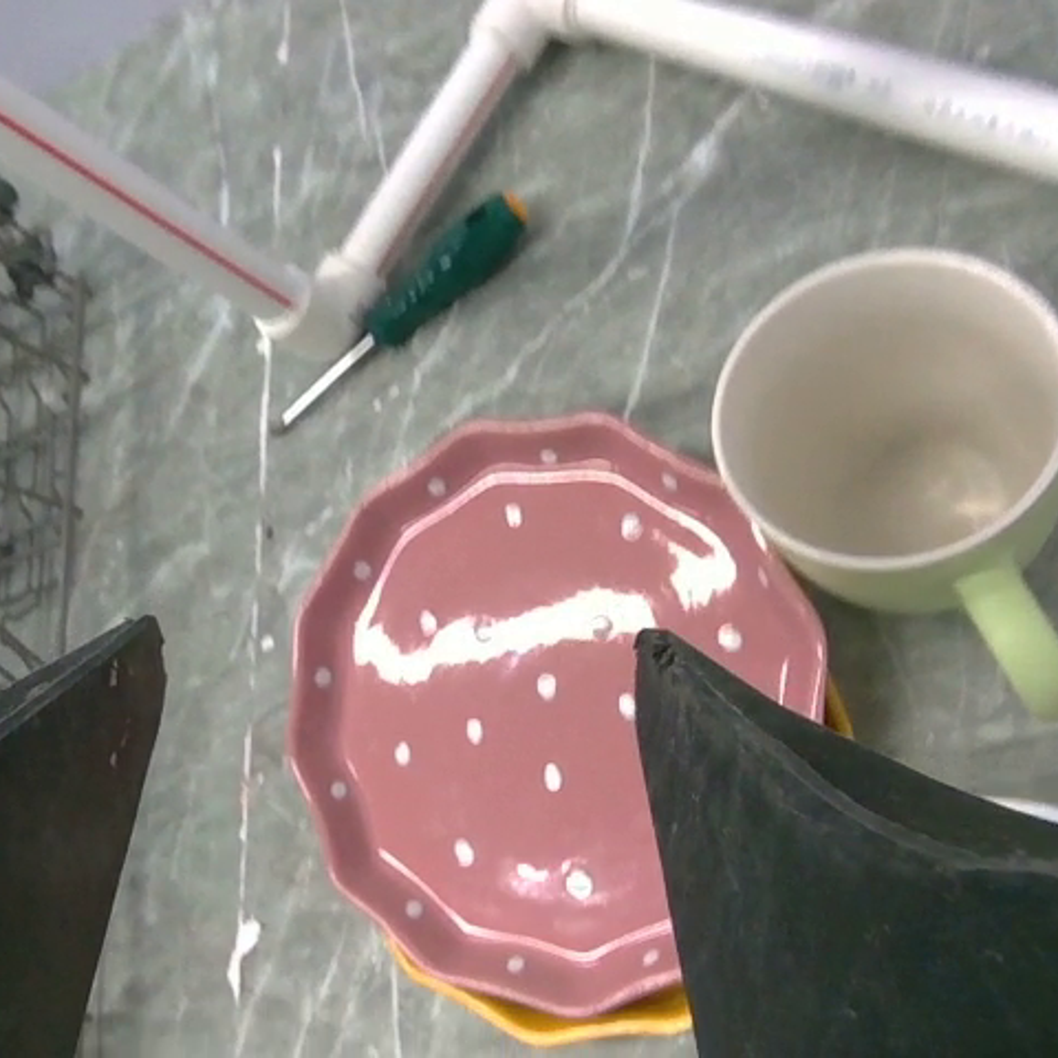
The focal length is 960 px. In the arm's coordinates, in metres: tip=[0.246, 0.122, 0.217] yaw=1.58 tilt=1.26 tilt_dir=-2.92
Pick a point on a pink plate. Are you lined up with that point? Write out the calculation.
Pink plate: pixel (536, 684)
Where the gripper would land if lowered straight down: (762, 756)
Error right in the picture: about -0.066 m
Error up in the picture: about 0.025 m
Picture right, in the arm's axes = (cos(yaw), sin(yaw)) = (cos(1.58), sin(1.58)) = (-0.009, 1.000)
Picture up, in the arm's axes = (-sin(yaw), cos(yaw)) = (-1.000, -0.009)
Move = error right * picture right + error up * picture up = -0.066 * (-0.009, 1.000) + 0.025 * (-1.000, -0.009) = (-0.024, -0.066) m
Goal = tip + move = (0.246, 0.122) + (-0.024, -0.066) = (0.222, 0.056) m
Distance to move = sqrt((-0.024)^2 + (-0.066)^2) = 0.070 m
Lined up (within 0.02 m)? 0.070 >= 0.02, so no
